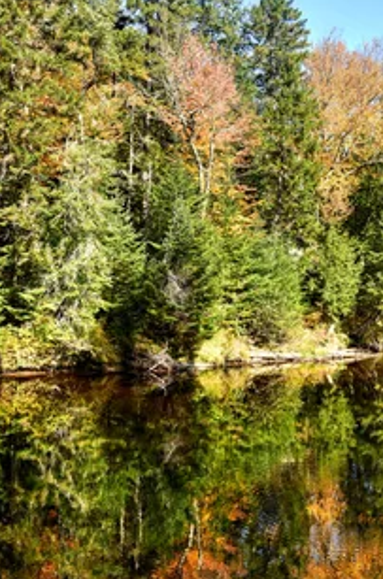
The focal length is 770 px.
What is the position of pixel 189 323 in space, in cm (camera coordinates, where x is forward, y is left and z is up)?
(3238, 8, -144)

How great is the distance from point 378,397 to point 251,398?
4.74m

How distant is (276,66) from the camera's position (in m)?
45.4

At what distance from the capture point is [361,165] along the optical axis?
1738 inches

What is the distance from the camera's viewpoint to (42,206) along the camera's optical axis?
2978cm

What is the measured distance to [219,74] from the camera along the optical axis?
36.8 m

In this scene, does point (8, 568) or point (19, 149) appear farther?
point (19, 149)

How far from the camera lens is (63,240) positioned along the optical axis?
2938 cm

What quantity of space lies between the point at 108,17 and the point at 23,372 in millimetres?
15471

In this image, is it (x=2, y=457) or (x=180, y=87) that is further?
(x=180, y=87)

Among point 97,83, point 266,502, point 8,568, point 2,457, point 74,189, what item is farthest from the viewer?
point 97,83

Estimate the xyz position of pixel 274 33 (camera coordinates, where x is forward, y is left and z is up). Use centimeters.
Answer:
(4739, -501, 1542)

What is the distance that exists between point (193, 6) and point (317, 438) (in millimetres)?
28485

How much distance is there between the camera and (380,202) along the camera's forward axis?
44281 millimetres

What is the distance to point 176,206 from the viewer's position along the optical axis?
3136 cm

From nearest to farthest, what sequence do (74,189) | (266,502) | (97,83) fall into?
(266,502), (74,189), (97,83)

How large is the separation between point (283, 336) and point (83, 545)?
25602 millimetres

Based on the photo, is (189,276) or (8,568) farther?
(189,276)

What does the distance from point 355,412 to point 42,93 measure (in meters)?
17.1

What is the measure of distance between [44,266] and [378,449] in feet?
50.0

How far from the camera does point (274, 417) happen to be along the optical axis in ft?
77.5

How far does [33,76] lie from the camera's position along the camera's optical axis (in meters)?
30.7

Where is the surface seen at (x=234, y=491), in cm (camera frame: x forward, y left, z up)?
(1585, -91, -421)
